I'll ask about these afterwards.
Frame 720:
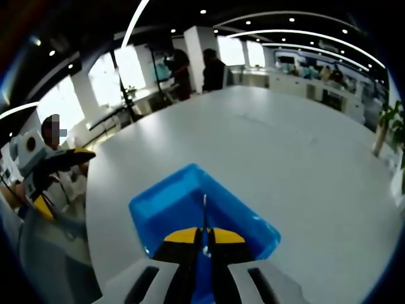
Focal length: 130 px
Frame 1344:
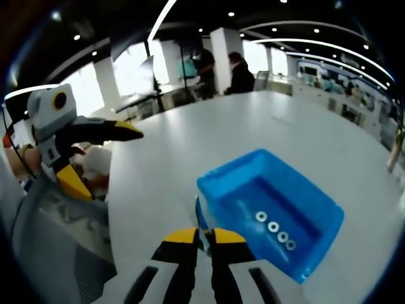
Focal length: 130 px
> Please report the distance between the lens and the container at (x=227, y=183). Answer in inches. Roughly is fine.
approx. 8 inches
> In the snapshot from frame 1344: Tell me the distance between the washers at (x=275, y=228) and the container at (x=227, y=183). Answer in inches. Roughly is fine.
approx. 4 inches
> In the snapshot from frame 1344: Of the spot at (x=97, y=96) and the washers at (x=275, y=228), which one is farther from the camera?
the spot at (x=97, y=96)
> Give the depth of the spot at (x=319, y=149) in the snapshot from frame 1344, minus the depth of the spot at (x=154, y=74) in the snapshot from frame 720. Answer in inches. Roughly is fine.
-51 inches
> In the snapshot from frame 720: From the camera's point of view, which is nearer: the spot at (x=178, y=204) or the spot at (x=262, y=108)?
the spot at (x=178, y=204)
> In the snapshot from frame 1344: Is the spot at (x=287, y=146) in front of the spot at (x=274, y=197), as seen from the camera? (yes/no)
no
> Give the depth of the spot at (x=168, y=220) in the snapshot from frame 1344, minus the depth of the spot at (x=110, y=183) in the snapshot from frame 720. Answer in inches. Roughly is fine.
-4 inches
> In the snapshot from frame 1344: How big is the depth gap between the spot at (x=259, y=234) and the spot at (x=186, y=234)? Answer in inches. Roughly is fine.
approx. 2 inches
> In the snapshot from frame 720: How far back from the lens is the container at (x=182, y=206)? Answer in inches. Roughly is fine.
approx. 8 inches
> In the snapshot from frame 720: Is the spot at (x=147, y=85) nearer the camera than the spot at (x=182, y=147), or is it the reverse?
the spot at (x=182, y=147)
